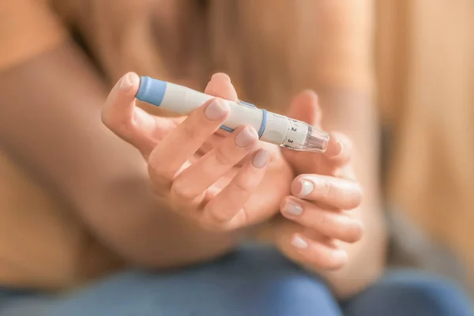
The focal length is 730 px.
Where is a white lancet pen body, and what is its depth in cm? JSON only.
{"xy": [238, 116], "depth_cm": 40.2}
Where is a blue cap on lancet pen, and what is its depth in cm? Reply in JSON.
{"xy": [151, 91], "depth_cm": 38.1}
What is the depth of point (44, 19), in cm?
51.0
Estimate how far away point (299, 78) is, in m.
0.57
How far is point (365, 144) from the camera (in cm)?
57.1
